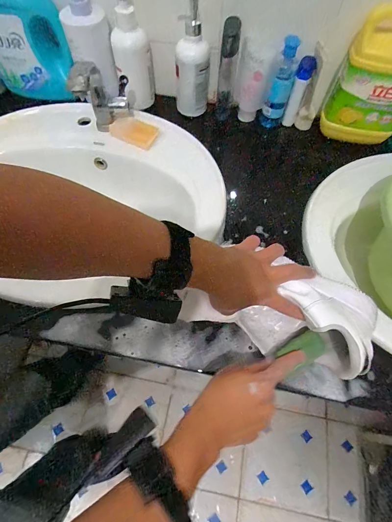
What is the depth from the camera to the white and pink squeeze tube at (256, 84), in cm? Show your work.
Edges: (260, 39), (244, 123)
True span across the line of sight ~ 17.3 cm
Apparent span = sqrt((260 - 244)**2 + (123 - 39)**2) = 86 px
Focal length ~ 290 px
Depth = focal length * true span / apparent span = 290 * 17.3 / 86 = 58.3 cm
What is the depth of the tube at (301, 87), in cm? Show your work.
Edges: (311, 55), (286, 127)
True span across the line of sight ~ 15.7 cm
Apparent span = sqrt((311 - 286)**2 + (127 - 55)**2) = 76 px
Depth = focal length * true span / apparent span = 290 * 15.7 / 76 = 59.9 cm
